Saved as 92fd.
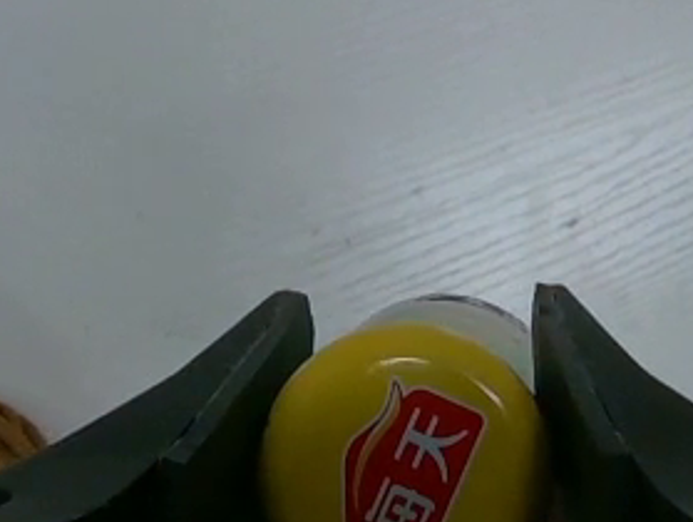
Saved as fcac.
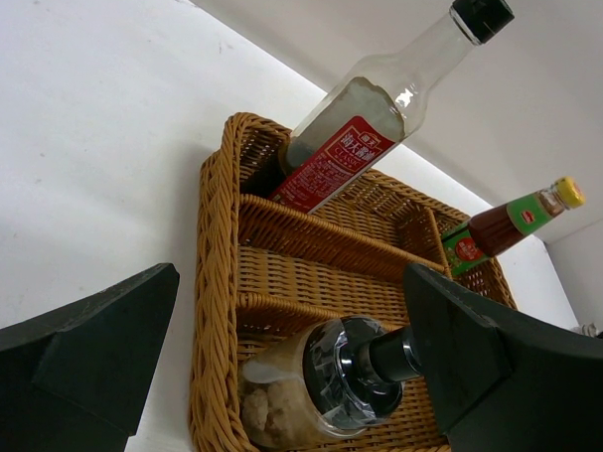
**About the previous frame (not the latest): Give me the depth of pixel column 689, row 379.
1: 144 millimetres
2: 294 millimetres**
2

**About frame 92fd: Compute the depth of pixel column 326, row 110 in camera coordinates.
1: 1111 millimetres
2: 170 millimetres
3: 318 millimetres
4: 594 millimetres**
3

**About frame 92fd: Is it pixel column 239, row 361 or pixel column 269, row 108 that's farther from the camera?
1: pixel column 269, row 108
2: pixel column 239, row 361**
1

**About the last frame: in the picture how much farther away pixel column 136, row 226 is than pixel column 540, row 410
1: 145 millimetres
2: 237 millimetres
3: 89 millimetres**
2

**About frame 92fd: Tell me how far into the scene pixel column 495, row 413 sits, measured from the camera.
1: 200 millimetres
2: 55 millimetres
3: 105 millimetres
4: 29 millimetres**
3

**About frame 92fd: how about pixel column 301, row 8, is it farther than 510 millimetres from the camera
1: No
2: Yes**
1

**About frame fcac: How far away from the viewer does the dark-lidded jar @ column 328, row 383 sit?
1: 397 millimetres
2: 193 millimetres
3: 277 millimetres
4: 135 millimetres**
2

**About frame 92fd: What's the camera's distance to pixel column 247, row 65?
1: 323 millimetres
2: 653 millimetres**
1

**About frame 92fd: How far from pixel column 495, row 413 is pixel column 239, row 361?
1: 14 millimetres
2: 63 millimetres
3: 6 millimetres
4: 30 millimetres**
4

